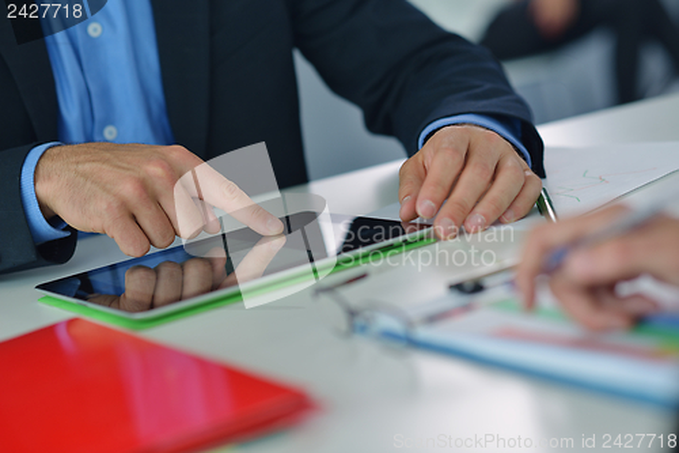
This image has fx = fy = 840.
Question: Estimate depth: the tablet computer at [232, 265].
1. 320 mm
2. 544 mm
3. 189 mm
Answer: 2

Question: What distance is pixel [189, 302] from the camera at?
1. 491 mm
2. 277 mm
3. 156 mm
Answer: 1

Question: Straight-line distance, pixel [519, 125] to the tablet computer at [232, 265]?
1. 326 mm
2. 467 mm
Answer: 1

